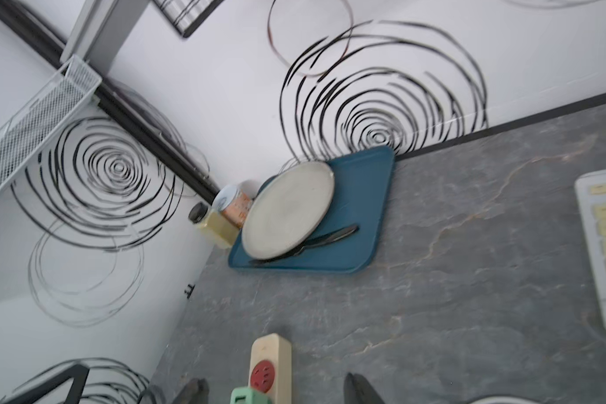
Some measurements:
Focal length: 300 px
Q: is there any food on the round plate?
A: no, the plate is empty.
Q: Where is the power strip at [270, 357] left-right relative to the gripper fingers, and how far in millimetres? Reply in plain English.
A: Approximately 9 mm to the left.
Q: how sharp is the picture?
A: a bit soft and blurry
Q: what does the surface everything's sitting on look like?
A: it's a grey, stone-look surface with light brownish veins running through it.
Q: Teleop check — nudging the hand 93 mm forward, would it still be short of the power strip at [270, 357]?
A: Yes.
